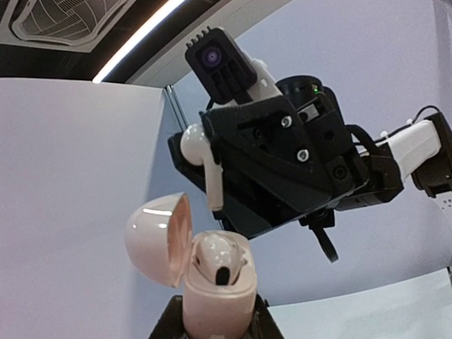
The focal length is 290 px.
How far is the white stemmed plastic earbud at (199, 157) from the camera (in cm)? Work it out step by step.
Actual size ≈ 3.2 cm
Edge pixels: (186, 129), (222, 205)
Size in the image = √((222 - 186)² + (205 - 129)²) = 84 px
Distance = focal length · actual size / size in the image = 290 · 3.2 / 84 = 11.0 cm
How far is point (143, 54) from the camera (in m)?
2.770
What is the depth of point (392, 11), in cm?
63.8
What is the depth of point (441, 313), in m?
0.438
